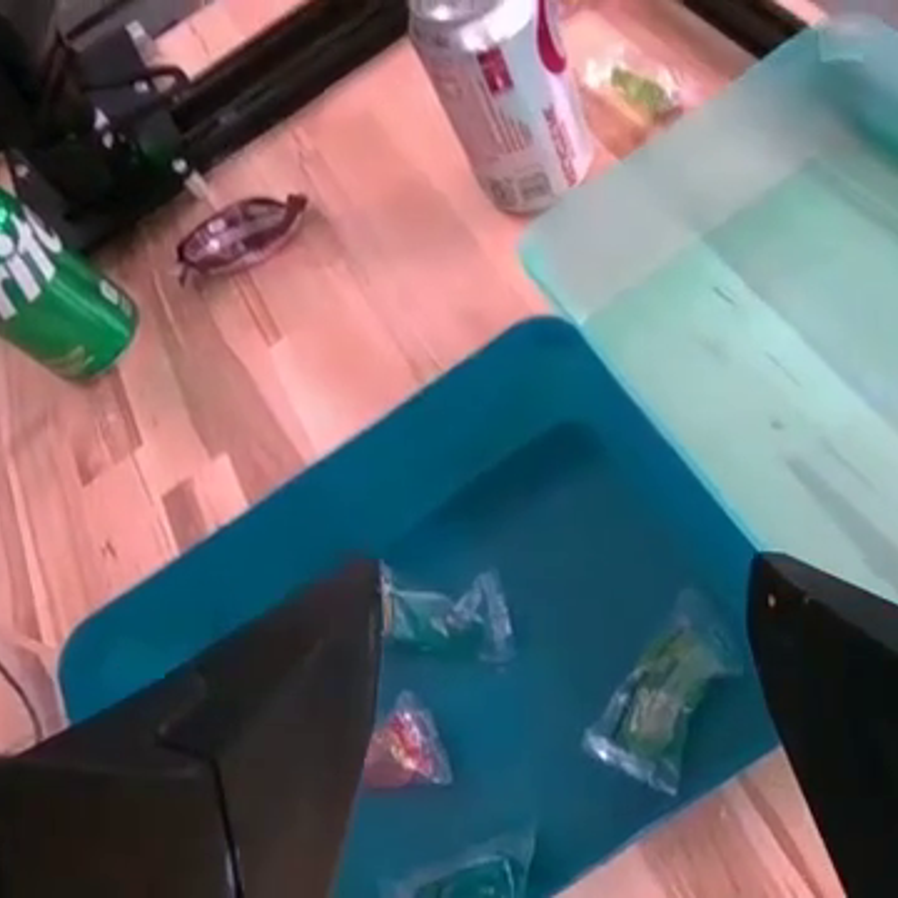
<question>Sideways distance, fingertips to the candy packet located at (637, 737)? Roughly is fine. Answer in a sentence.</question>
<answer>Relative to the jaws, the side-to-side position of the candy packet located at (637, 737) is 4 centimeters to the right.</answer>
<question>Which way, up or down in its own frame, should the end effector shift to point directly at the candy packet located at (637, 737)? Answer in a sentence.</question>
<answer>For pointing at the candy packet located at (637, 737), the required vertical shift in the gripper's frame is down.</answer>
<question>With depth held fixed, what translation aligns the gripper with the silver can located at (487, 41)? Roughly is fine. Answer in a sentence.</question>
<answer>Before approaching the silver can located at (487, 41), the arm must first move 2 centimeters to the left and 10 centimeters up.</answer>
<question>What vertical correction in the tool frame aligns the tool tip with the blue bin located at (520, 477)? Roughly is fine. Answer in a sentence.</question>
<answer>The up/down move of the end effector in its own frame that lines it up with the blue bin located at (520, 477) is 9 centimeters down.</answer>
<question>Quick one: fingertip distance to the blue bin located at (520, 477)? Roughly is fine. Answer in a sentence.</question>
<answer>The blue bin located at (520, 477) lies roughly 27 centimeters from the fingertips.</answer>
